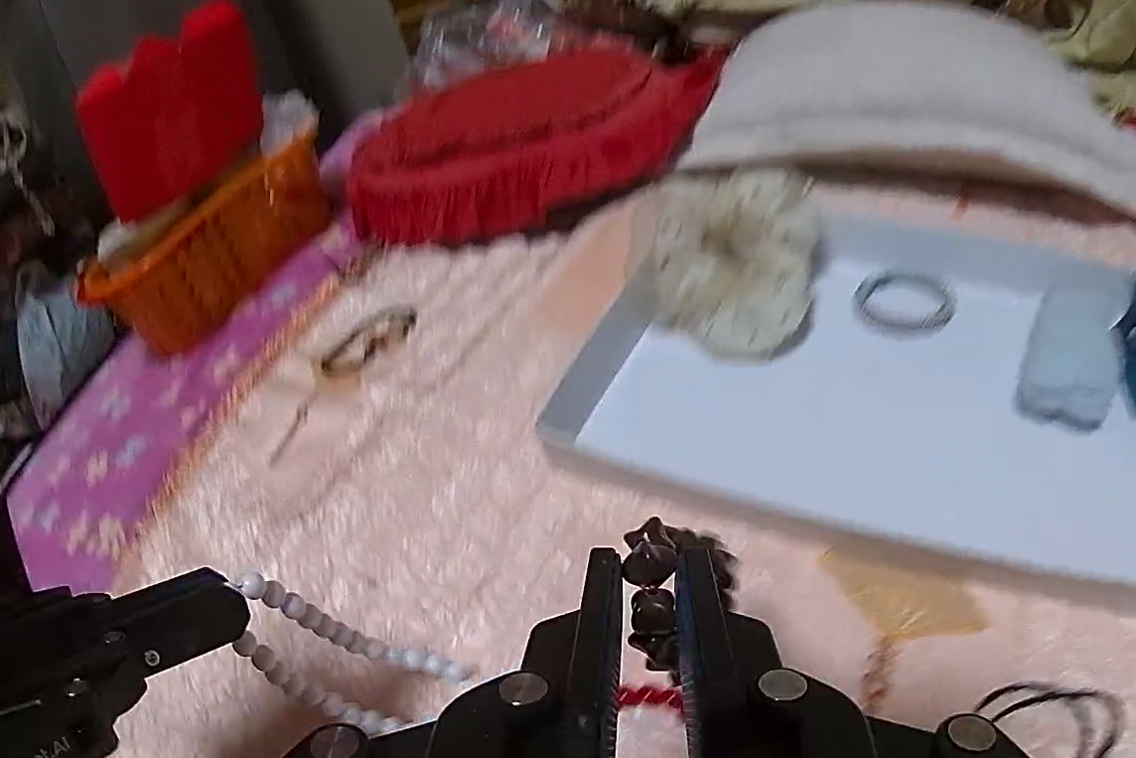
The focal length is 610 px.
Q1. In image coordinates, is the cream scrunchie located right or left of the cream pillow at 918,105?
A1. left

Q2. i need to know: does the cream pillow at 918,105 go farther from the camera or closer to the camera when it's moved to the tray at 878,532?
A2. closer

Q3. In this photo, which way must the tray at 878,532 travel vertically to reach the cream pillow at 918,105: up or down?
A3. up

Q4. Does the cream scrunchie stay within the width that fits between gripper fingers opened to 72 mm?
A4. no

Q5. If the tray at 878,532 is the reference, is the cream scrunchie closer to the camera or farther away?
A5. farther

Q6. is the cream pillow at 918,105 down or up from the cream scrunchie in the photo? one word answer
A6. up

